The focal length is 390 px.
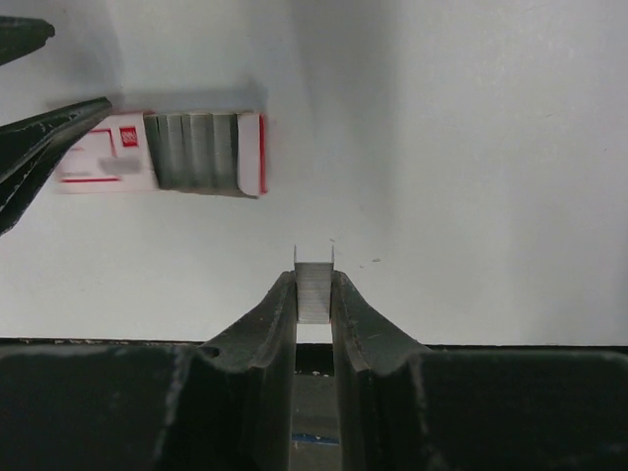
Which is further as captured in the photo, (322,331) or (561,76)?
(322,331)

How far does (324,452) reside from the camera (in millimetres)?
271

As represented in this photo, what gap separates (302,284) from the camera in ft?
0.473

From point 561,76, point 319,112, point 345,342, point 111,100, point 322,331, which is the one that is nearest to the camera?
point 345,342

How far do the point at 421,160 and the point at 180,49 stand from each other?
123 mm

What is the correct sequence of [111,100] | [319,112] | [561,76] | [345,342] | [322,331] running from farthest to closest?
[322,331], [111,100], [319,112], [561,76], [345,342]

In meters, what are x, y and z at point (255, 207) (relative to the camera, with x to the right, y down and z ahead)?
(-0.031, -0.015, 0.207)

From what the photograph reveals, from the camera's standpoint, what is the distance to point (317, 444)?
27.2 centimetres

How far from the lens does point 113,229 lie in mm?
244

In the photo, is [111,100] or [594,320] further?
[111,100]

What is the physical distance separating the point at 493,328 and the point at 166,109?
203mm

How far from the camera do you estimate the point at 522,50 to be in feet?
0.472

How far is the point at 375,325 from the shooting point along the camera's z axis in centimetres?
9.2

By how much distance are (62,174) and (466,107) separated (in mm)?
214

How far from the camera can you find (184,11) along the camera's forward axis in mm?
173

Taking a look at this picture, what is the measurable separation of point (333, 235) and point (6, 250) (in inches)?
9.82

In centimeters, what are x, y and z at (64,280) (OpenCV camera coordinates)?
(-18.0, 3.2, 28.0)

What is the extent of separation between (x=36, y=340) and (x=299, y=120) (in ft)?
1.002

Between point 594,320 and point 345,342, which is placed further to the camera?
point 594,320

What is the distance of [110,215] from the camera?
239 millimetres

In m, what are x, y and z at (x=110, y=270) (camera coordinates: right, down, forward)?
(-0.137, 0.023, 0.261)

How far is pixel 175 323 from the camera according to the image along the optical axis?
0.267 metres

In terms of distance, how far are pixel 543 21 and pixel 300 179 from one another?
4.59 inches
